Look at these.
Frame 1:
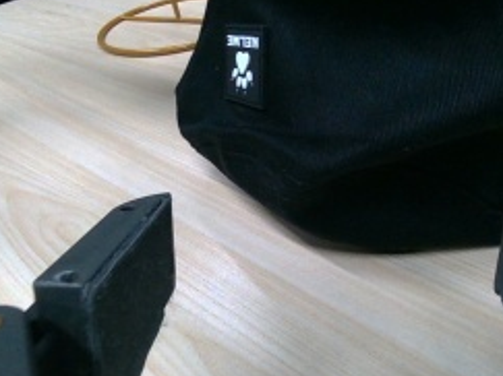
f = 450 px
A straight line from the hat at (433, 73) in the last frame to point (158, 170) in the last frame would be 16.4 cm long.
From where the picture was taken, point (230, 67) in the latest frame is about 18.4 cm away.
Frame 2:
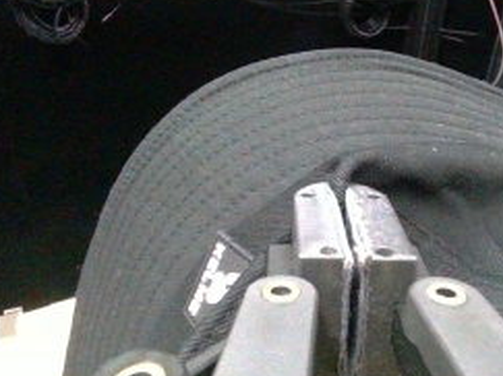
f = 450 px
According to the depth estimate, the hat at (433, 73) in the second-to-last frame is 13.2 cm from the camera.
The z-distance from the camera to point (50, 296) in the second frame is 129.9 cm.
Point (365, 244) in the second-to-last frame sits 17.6 cm from the camera.
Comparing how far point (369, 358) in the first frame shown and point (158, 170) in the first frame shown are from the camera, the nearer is point (369, 358) in the first frame shown.
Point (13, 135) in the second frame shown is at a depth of 107.5 cm.
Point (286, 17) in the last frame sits 125.9 cm from the camera.
